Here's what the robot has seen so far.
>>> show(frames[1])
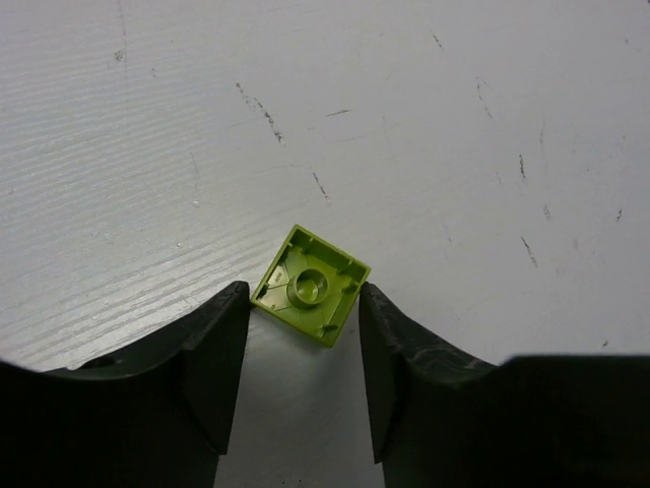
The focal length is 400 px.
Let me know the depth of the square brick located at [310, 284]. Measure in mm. Around 145 millimeters.
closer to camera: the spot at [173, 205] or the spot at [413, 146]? Looks like the spot at [173, 205].
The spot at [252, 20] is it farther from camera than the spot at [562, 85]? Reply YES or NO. NO
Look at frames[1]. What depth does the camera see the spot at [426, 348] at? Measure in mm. I'd say 85 millimeters.
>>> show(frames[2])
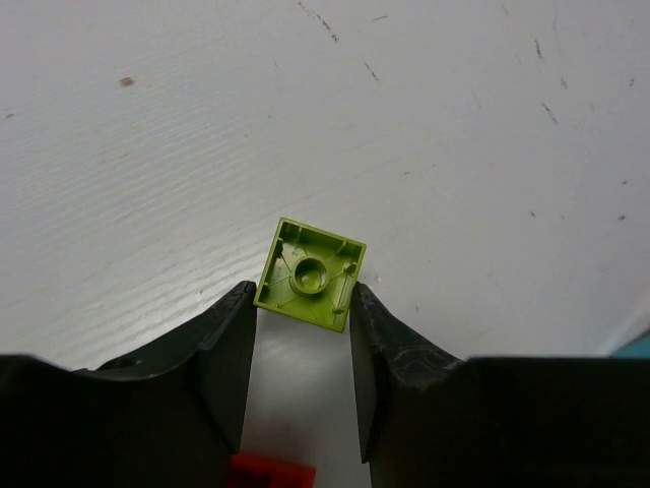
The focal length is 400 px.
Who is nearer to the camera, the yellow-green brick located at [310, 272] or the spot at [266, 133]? It's the yellow-green brick located at [310, 272].
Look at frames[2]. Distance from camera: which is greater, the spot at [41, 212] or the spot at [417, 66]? The spot at [417, 66] is the more distant one.
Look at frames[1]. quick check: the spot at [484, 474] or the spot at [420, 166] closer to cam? The spot at [484, 474], it seems.
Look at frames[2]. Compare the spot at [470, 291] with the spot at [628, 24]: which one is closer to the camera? The spot at [470, 291] is closer to the camera.
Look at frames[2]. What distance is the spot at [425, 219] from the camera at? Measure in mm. Its depth is about 196 millimeters.
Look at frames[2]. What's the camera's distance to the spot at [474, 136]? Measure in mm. Around 213 millimeters.
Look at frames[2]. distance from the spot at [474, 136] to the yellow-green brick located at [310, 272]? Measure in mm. I'd say 131 millimeters.
